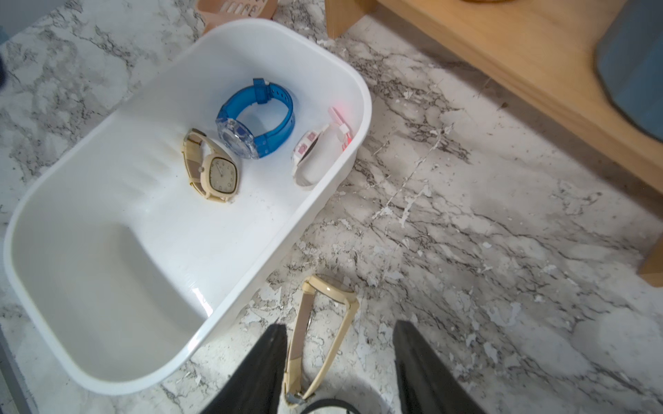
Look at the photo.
1. In the camera image, which side of the blue watch at (247, 145), right or left, is the one farther from the gripper?
Left
2. In the camera image, which side of the blue watch at (247, 145), left or right, is the one nearer the gripper?
Right
3. Which side edge of the image, right or left, would the beige round-faced watch at (212, 173) reach first if pushed sideways along the shortest route out?
Left
4. Poking the beige round-faced watch at (212, 173) so it moves toward the image's vertical centre line: right or left side?
Left
